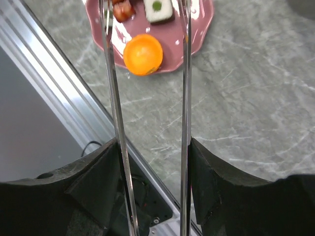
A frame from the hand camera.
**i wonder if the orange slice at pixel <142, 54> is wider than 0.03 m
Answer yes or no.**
yes

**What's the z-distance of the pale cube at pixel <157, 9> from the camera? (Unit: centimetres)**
28.0 cm

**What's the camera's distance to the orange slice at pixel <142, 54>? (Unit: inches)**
11.5 in

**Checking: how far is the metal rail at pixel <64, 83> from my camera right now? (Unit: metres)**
0.367 m

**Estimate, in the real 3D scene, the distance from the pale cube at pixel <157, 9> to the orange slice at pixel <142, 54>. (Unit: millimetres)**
66 mm

